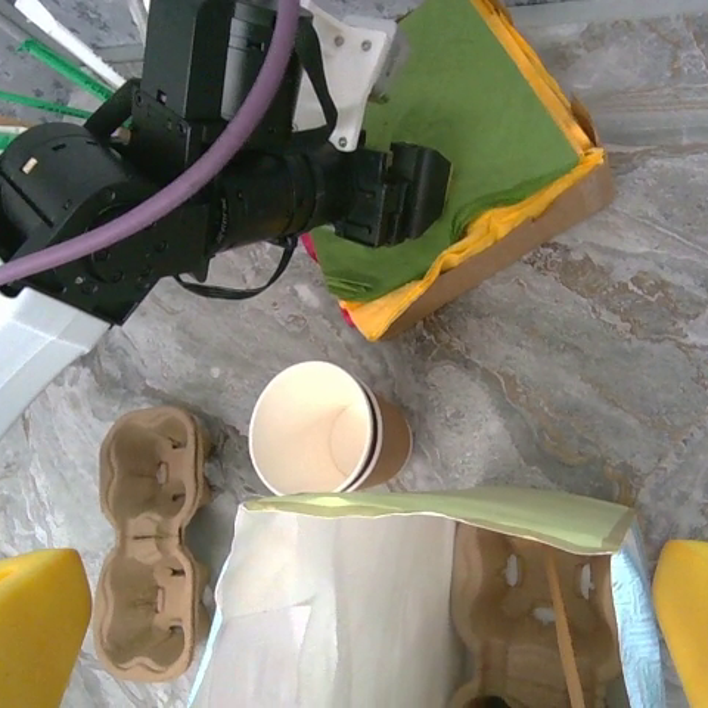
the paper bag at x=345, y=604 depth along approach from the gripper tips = 10.6 cm
